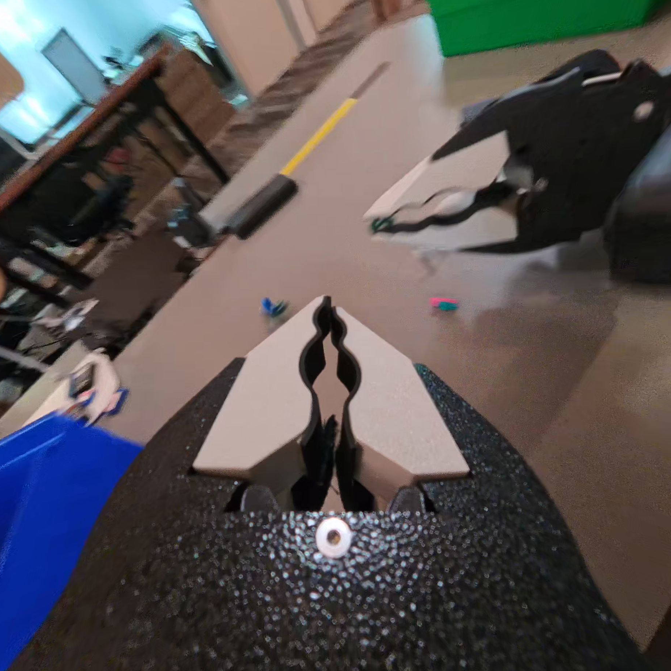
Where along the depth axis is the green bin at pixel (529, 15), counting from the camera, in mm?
374
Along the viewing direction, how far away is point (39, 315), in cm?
296.6
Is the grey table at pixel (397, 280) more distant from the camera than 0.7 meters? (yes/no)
No.
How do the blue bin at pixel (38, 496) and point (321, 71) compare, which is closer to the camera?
blue bin at pixel (38, 496)
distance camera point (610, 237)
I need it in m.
0.104
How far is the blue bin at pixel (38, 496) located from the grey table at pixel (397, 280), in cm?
34.8
